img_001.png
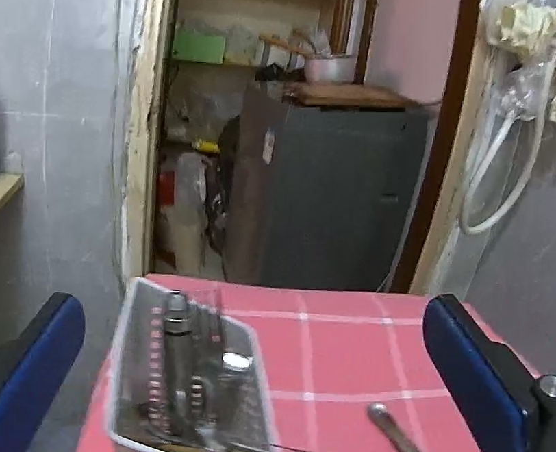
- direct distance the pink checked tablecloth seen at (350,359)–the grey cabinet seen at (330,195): 2.9 feet
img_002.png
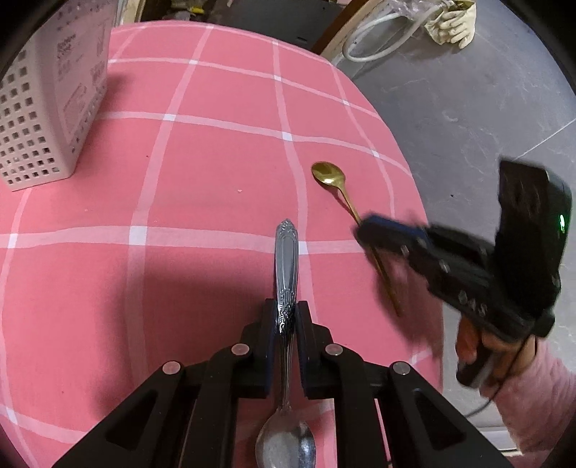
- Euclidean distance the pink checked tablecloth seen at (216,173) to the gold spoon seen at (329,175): 0.3 feet
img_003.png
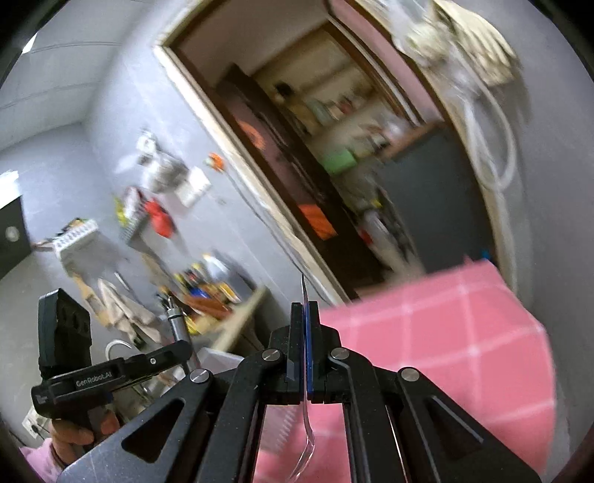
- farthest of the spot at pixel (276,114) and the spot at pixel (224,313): the spot at pixel (276,114)
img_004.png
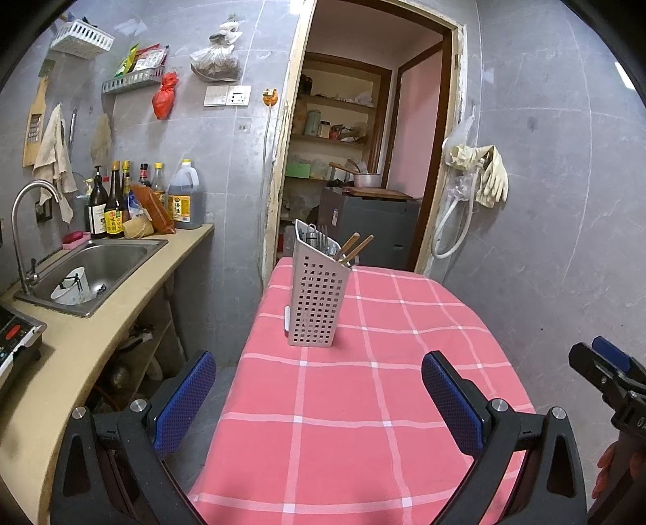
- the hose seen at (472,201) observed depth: 2.7 feet
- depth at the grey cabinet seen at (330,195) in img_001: 4.2 feet
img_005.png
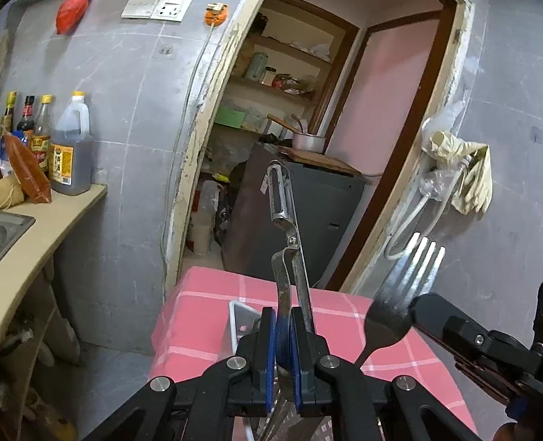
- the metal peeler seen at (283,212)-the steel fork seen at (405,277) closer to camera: the steel fork
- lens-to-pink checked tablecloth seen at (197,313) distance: 1.1 feet
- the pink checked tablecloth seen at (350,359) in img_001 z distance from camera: 1.4 feet
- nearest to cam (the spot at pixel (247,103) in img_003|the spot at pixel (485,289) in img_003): the spot at pixel (485,289) in img_003
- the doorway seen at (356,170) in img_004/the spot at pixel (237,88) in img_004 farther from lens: the doorway seen at (356,170) in img_004
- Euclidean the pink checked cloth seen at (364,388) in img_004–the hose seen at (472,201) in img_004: 2.9 feet
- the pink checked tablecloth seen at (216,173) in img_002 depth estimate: 0.4 feet
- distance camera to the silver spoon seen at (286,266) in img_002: 0.4 feet
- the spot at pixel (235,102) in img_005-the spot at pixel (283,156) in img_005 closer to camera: the spot at pixel (283,156) in img_005
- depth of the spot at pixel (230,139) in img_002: 0.5 feet
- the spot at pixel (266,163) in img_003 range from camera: 2.8 feet
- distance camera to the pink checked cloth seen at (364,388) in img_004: 1.0 feet
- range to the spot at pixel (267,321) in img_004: 1.4 feet
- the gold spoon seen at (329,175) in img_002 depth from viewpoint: 0.6 feet
